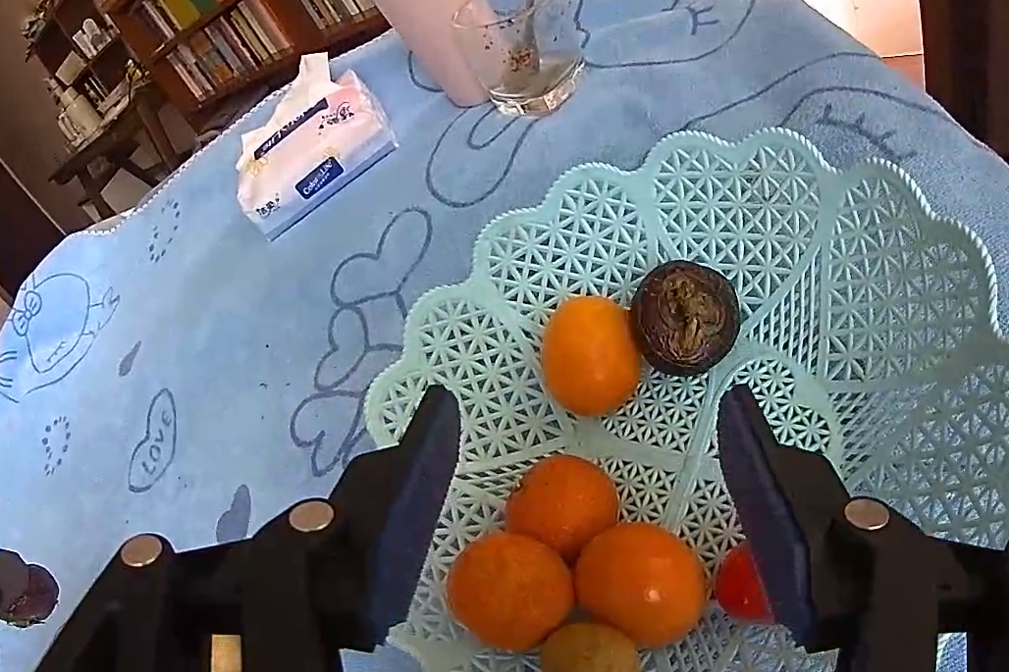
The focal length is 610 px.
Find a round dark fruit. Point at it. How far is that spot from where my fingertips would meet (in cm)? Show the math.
Where the fingertips would meet: pixel (587, 415), depth ≈ 12.9 cm
Round dark fruit: pixel (682, 316), depth ≈ 20.6 cm
Forward = object depth − fingertip depth = 20.6 − 12.9 = 7.7 cm
Right of the fingertips ≈ 3.3 cm
Down from the fingertips ≈ -1.3 cm
Distance = √(forward² + right² + down²) = √(7.7² + 3.3² + (-1.3)²) = 8.5 cm
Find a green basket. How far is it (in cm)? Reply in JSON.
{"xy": [932, 311], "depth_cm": 15.9}
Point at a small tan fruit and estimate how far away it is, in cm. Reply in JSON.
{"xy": [587, 664], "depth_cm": 13.5}
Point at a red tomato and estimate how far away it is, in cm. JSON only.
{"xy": [736, 586], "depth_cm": 14.7}
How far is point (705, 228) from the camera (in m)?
0.228
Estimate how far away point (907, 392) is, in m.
0.165
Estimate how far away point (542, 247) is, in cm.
24.1
